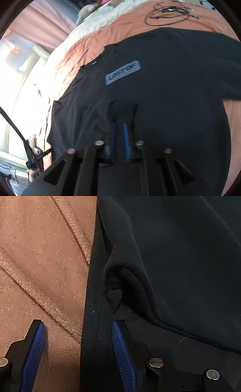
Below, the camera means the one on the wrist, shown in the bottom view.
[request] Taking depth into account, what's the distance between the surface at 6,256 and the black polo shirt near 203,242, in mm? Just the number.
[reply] 161
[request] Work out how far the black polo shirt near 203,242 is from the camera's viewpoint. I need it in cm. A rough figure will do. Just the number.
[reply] 16
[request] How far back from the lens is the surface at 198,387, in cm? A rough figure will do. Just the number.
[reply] 7
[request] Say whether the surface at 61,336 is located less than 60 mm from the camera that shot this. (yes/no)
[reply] No
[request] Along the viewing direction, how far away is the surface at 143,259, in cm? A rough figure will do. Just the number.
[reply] 14
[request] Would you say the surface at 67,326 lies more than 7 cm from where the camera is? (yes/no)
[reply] Yes
